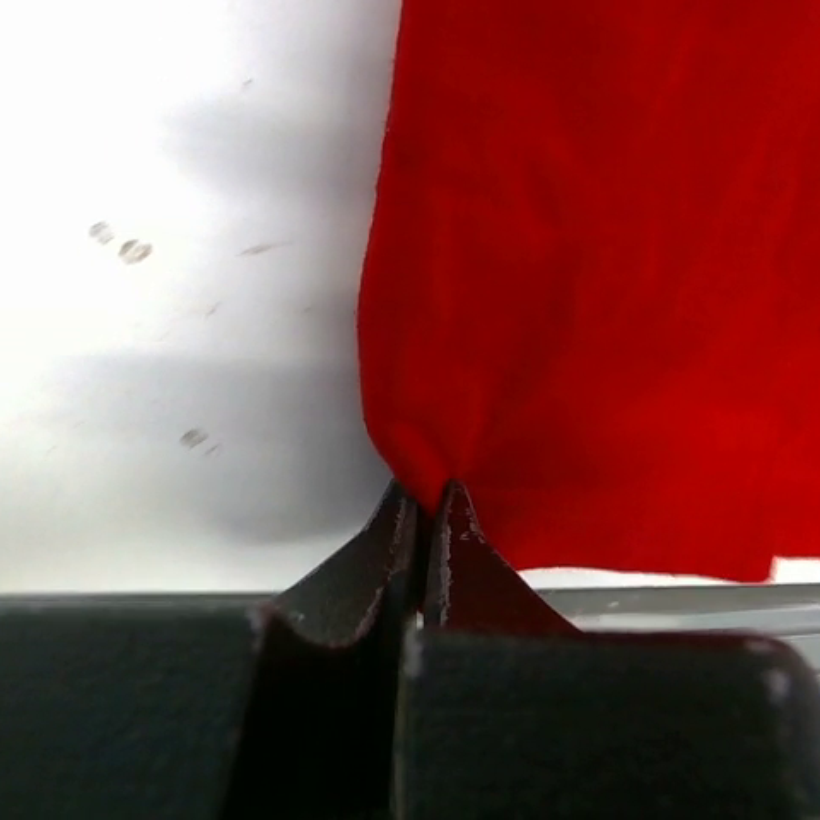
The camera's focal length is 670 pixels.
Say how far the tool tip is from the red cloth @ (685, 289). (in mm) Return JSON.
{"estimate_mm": 69}
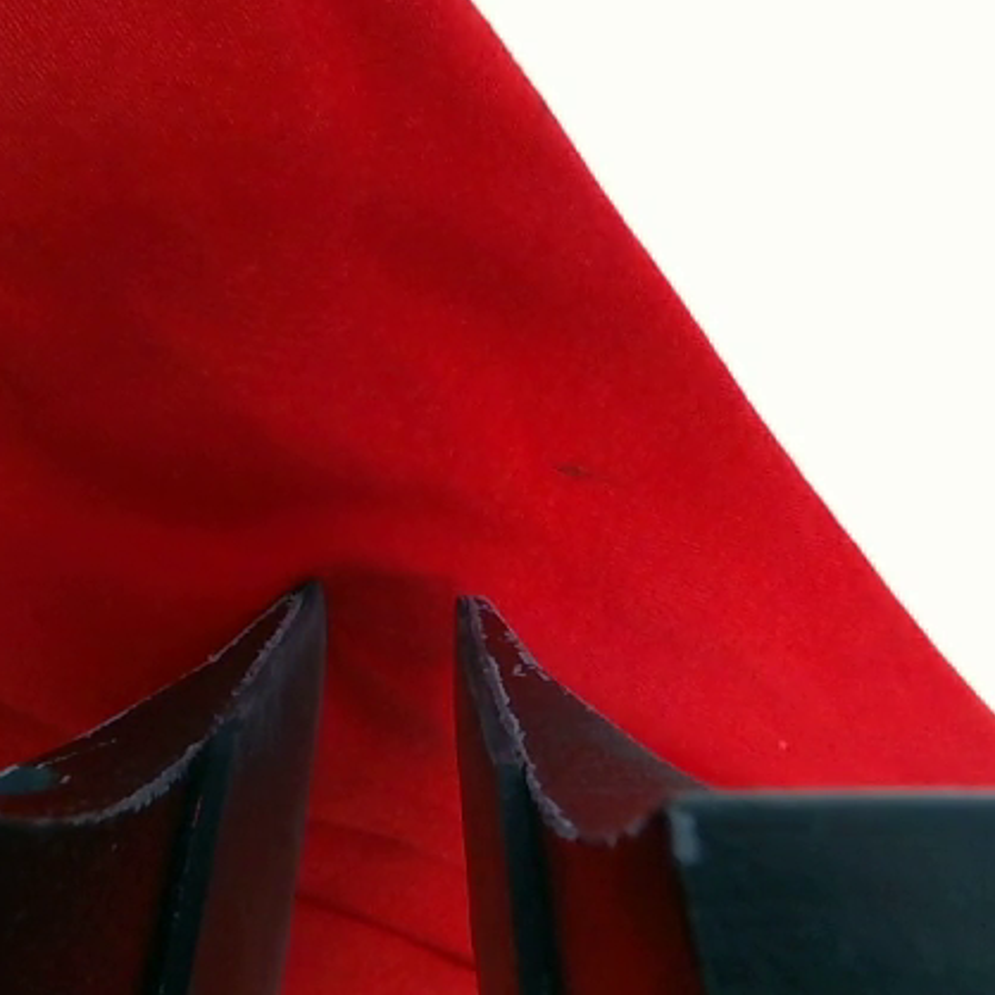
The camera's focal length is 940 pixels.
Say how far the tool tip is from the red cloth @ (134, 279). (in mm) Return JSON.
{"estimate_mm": 63}
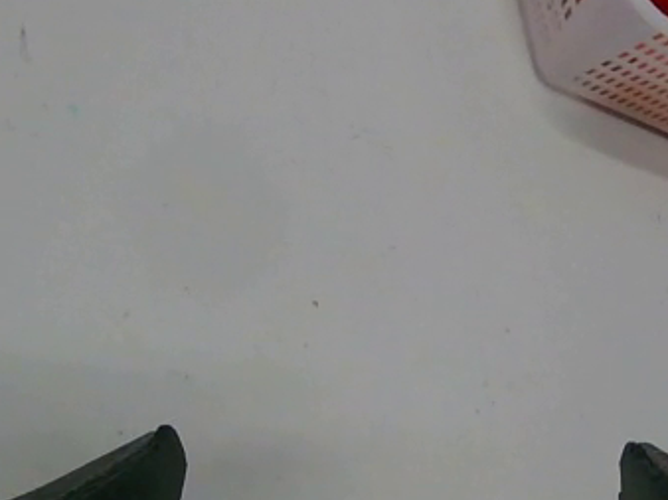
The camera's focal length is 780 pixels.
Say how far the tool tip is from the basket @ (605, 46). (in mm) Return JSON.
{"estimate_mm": 439}
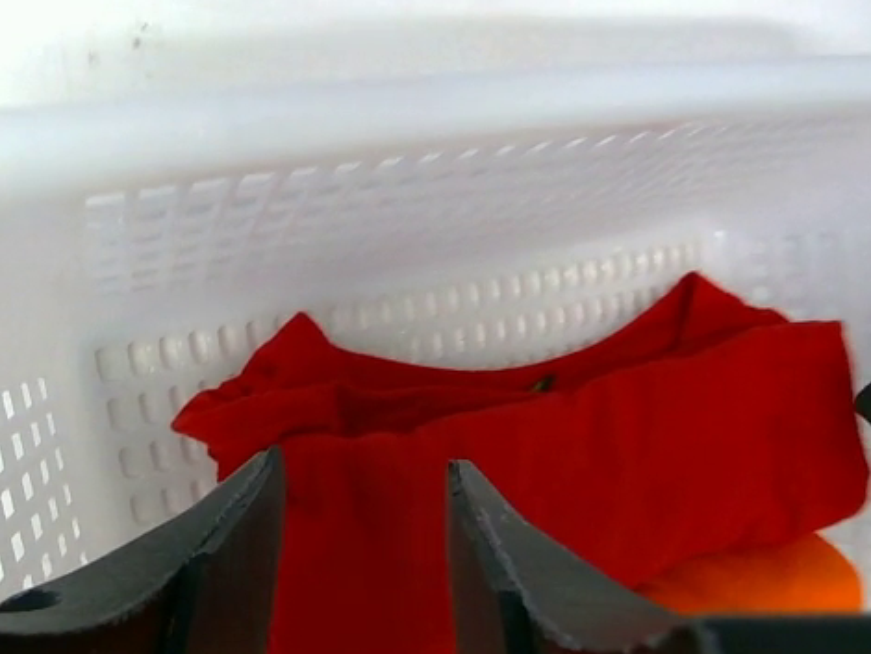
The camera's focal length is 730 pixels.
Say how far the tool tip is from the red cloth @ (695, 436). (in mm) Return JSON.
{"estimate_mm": 162}
